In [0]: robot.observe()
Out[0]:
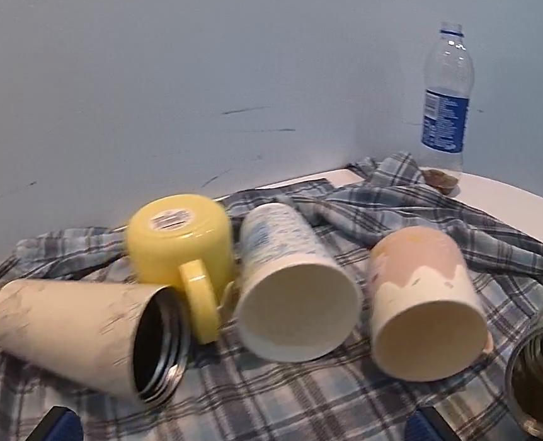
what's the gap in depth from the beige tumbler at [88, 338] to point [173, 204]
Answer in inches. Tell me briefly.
I'd say 3.7 inches.
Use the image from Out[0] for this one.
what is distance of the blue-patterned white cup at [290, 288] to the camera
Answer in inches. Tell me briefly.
Estimated at 9.9 inches.
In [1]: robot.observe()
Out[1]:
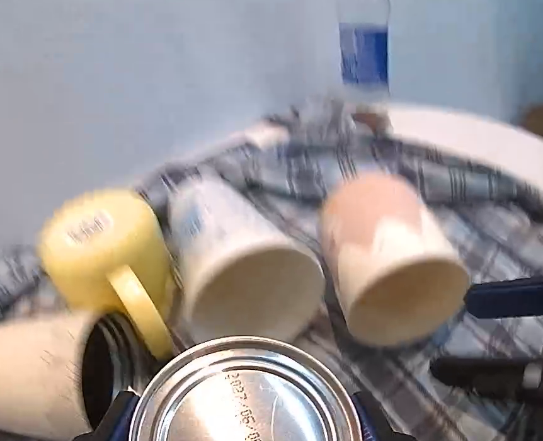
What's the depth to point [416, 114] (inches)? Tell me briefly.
It's about 21.9 inches away.
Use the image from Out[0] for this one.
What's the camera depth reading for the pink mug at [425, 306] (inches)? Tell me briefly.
Maybe 8.6 inches.
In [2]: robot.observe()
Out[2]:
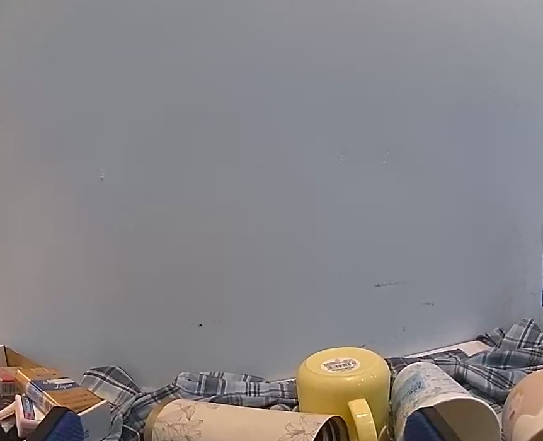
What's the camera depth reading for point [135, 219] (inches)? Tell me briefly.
Estimated at 18.3 inches.
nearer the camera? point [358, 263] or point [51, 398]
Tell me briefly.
Point [51, 398], by the look of it.
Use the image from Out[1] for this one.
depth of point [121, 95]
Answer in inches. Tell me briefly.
Approximately 15.5 inches.
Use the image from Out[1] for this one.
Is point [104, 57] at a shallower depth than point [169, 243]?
no
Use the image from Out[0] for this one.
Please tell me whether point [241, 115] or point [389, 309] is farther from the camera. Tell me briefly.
It would be point [241, 115].
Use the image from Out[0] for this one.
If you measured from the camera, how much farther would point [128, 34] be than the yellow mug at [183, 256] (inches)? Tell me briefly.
It's 4.0 inches deeper.
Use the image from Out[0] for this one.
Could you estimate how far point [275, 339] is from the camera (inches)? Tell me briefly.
Looks like 10.7 inches.
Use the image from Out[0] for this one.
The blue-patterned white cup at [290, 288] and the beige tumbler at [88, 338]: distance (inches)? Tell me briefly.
Around 5.3 inches, point to point.
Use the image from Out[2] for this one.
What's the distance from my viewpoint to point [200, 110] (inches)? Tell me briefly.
I'd estimate 18.9 inches.
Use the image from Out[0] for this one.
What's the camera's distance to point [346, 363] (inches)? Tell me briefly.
10.8 inches.
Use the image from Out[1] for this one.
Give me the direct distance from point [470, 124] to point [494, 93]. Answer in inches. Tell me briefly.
roughly 31.8 inches
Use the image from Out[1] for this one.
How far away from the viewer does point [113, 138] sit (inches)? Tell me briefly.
The depth is 16.0 inches.
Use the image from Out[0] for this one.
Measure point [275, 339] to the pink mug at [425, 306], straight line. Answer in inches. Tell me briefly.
I get 4.4 inches.
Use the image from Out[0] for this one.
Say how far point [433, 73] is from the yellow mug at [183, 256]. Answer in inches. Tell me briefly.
Roughly 15.5 inches in a straight line.
